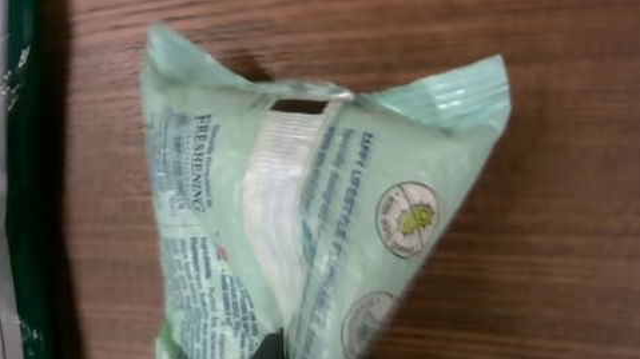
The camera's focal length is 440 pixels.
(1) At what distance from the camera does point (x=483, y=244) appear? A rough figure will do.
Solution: 4 inches.
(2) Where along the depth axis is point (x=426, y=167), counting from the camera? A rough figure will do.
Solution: 3 inches.
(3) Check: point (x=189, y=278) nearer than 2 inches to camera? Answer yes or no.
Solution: No.
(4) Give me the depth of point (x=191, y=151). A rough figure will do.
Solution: 4 inches.
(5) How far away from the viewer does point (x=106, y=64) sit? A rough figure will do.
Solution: 5 inches.
